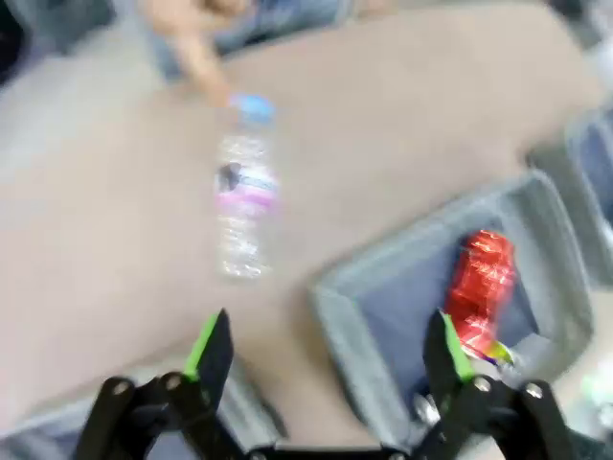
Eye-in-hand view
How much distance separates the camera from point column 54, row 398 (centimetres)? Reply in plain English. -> Approximately 27.3 centimetres.
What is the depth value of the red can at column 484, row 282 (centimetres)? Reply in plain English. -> Estimated at 31.3 centimetres.
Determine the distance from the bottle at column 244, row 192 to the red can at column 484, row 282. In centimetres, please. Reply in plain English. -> Somewhere around 24.2 centimetres.
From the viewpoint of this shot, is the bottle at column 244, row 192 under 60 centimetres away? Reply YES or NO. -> YES
